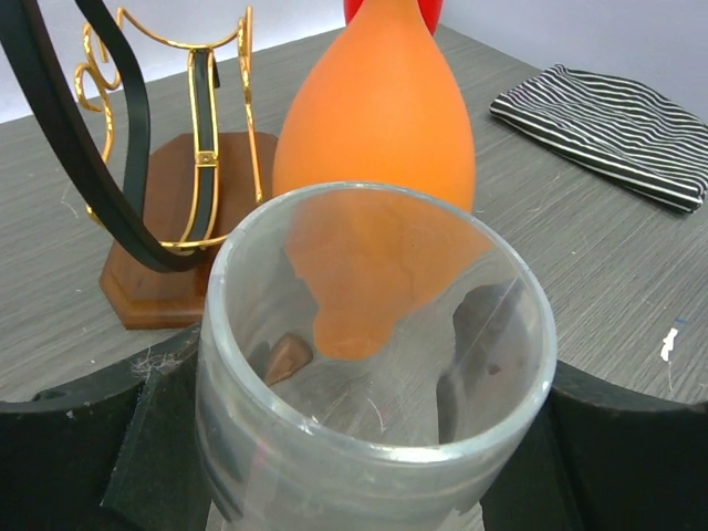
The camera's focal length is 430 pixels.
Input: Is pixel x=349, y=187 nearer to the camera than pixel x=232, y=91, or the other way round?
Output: That would be pixel x=349, y=187.
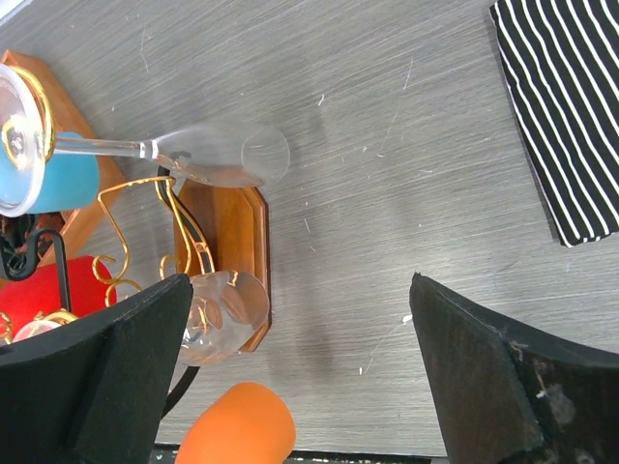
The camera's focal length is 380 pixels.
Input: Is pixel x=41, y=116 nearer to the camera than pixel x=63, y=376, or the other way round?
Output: That would be pixel x=63, y=376.
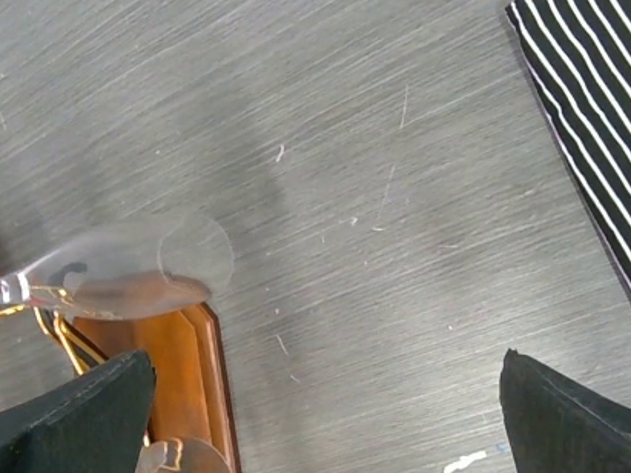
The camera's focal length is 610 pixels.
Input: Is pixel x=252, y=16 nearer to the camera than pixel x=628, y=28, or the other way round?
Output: That would be pixel x=628, y=28.
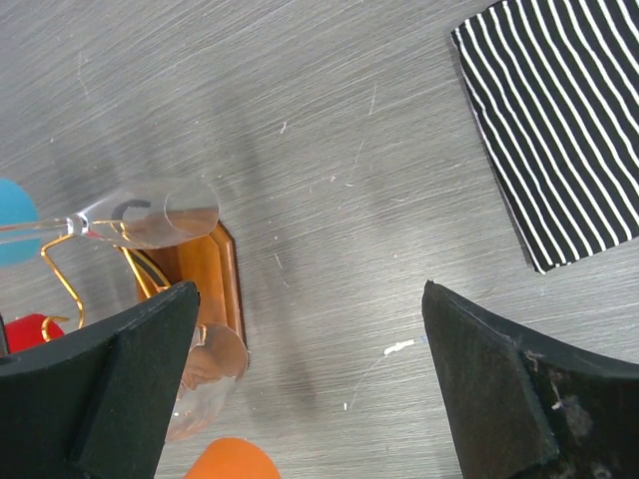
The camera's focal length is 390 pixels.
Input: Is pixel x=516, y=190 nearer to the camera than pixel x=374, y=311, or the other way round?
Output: That would be pixel x=516, y=190.
